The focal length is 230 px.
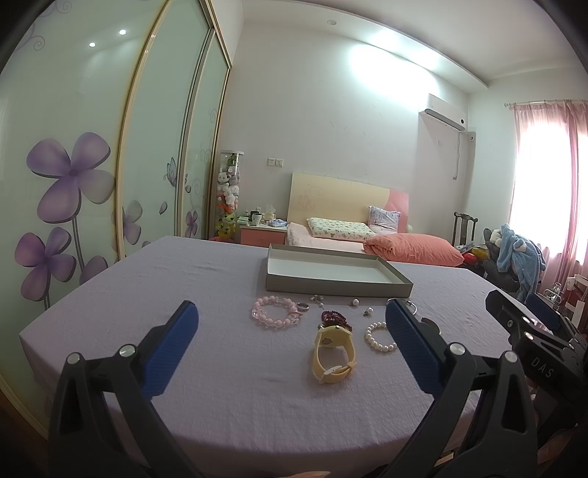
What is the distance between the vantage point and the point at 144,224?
1.09m

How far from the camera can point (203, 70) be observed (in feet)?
4.27

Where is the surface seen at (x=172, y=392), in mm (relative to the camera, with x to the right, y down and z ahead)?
(-125, 157, 170)

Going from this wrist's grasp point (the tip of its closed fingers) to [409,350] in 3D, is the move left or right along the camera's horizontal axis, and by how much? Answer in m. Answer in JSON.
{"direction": "right", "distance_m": 0.052}

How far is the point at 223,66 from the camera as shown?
1793mm

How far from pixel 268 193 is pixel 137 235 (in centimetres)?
162.2

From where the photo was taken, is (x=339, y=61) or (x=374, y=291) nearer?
(x=374, y=291)

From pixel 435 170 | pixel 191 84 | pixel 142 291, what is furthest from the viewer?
pixel 435 170

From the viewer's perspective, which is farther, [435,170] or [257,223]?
[435,170]

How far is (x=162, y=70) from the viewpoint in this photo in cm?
83.2

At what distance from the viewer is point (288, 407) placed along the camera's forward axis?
0.604 ft

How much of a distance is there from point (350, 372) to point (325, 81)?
2826mm

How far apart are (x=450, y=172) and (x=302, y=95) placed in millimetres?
2322

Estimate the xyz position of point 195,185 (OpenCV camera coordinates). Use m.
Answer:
(-0.870, -0.486, 1.840)

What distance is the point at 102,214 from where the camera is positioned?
65.8 centimetres

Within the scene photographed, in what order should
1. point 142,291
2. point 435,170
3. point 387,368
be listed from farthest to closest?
point 435,170, point 142,291, point 387,368

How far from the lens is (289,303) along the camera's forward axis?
0.38 m

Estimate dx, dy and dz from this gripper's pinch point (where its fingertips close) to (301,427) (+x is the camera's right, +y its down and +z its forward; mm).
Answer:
(8, 143, 29)

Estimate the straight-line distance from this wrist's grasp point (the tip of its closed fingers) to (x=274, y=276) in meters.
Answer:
0.29

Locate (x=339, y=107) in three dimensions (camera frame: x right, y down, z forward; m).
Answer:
(0.535, -1.550, 2.275)

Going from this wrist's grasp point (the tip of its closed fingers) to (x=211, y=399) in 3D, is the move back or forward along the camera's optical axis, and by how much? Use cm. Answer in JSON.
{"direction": "forward", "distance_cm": 4.6}

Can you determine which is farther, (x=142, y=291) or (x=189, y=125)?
(x=189, y=125)

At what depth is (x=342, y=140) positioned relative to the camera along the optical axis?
2381 millimetres

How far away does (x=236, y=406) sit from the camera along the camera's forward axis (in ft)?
0.57

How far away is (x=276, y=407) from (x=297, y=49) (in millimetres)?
3096

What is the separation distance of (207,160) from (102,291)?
207.5cm

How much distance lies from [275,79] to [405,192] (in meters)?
2.12
